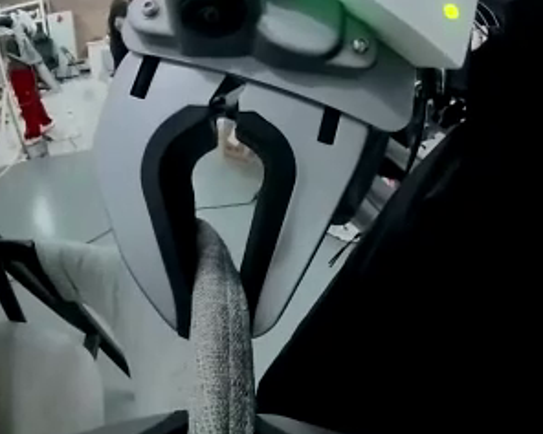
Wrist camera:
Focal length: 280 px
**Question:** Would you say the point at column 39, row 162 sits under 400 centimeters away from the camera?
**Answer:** Yes.

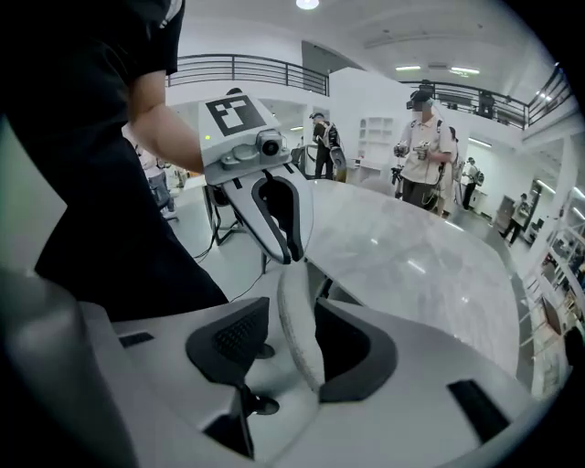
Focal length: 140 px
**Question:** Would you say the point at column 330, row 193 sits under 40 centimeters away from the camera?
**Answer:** No.

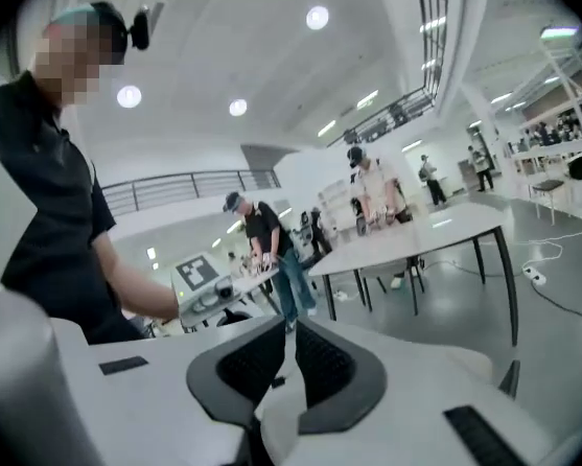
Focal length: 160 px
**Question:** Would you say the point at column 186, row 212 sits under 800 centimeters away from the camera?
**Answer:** Yes.

